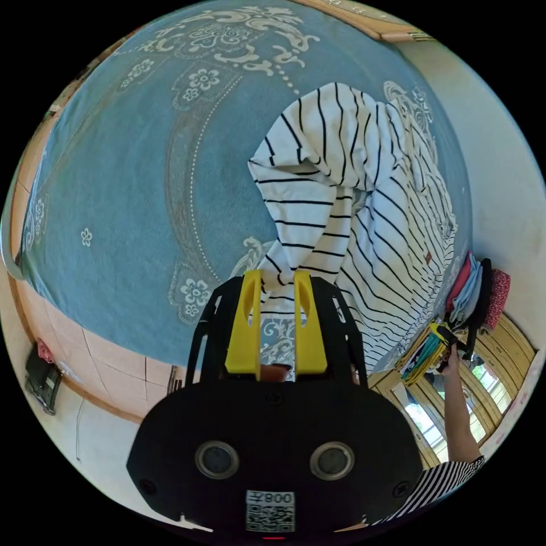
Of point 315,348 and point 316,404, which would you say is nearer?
point 316,404

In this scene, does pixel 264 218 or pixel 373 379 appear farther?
pixel 373 379

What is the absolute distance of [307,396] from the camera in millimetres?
47

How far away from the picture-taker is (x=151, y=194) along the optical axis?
151 millimetres

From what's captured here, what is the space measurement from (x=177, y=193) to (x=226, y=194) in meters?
0.065

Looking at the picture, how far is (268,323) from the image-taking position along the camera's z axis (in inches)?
11.05

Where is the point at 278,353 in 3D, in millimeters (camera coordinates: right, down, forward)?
(5, 166, 328)

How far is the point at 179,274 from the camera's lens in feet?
0.680

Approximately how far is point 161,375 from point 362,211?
1.848m

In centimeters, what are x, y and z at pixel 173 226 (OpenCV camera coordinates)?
(-13.6, -6.7, 17.9)

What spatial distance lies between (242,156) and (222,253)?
0.133m

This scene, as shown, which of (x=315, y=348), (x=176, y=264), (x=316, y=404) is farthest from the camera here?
(x=176, y=264)

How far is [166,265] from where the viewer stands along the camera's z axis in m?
0.196

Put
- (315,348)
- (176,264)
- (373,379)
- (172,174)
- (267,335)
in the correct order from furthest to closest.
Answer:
(373,379) > (267,335) > (176,264) > (172,174) > (315,348)

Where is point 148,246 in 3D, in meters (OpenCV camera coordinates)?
(-0.178, -0.043, 0.177)

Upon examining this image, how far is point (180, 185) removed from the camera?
160mm

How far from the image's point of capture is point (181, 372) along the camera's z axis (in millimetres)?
1097

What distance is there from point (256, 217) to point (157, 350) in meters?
0.313

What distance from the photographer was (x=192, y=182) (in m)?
0.163

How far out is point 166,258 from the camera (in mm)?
193

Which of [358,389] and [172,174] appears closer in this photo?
[358,389]

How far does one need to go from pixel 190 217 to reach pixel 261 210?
0.095 m

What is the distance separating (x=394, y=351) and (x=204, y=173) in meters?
1.037
